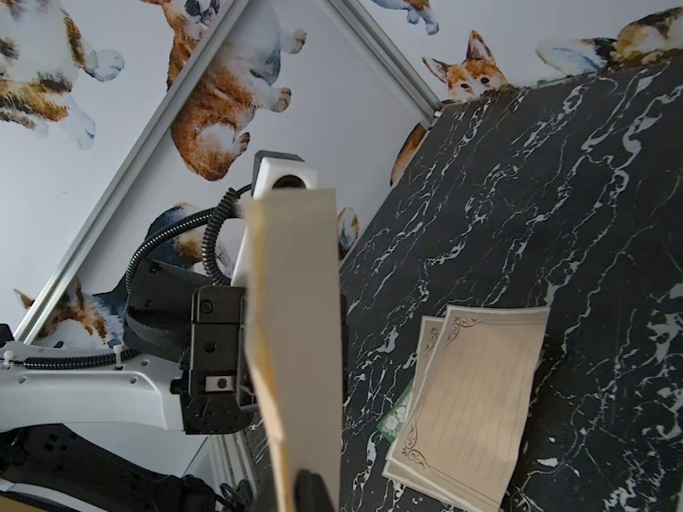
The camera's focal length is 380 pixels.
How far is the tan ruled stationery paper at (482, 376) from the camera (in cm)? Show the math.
Physical size ~ 18.3 cm
Edge pixels: (440, 489), (507, 310)
Size in pixels = sqrt((507 - 440)**2 + (489 - 310)**2) = 191 px
Distance = focal length * physical size / size in pixels = 380 * 18.3 / 191 = 36.4 cm
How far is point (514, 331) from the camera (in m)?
0.383
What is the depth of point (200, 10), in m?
0.643
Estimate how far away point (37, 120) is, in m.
0.615
